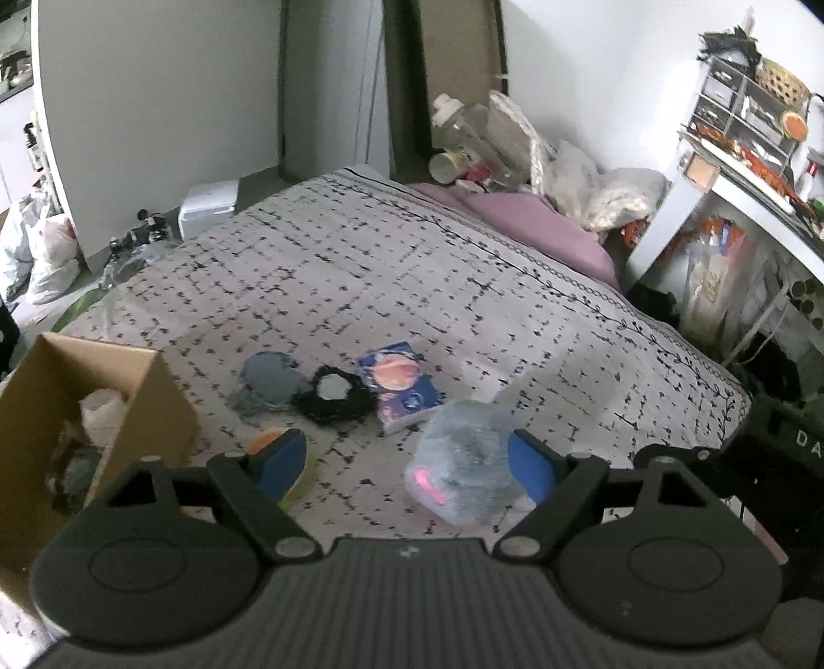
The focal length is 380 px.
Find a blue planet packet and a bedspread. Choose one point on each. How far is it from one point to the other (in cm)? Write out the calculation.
Blue planet packet: at (390, 372), depth: about 31.6 cm
Bedspread: at (347, 263), depth: about 43.0 cm
Offset across the image: about 12.8 cm
Depth offset = 43.0 - 31.6 = 11.4 cm
Distance = sqrt(offset across the image^2 + depth offset^2) = sqrt(12.8^2 + 11.4^2) = 17.1 cm
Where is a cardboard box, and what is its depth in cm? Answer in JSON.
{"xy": [124, 365], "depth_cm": 22.7}
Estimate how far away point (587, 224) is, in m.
0.592
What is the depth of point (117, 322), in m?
0.333
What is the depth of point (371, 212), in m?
0.498
